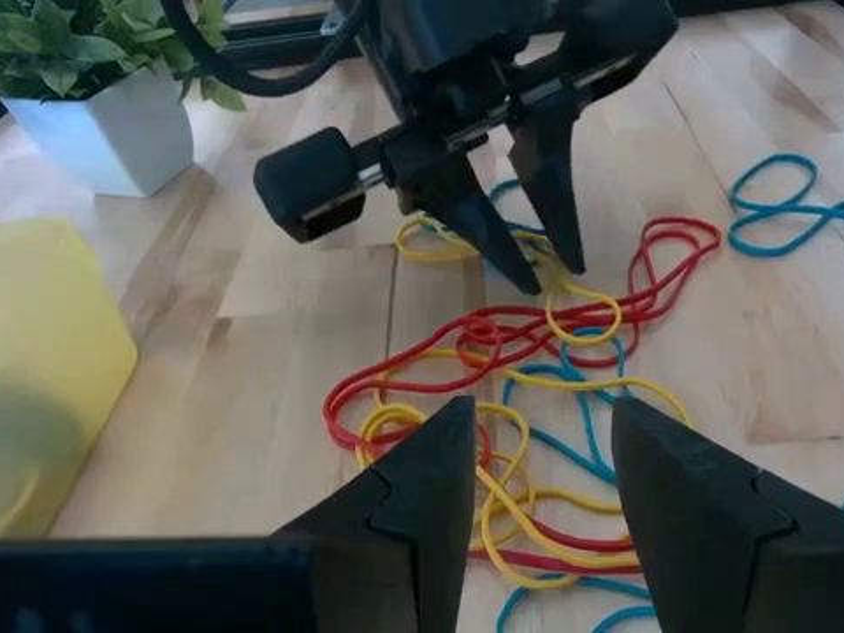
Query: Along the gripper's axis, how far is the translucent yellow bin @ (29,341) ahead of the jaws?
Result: ~82 millimeters
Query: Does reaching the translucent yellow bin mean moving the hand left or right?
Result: left
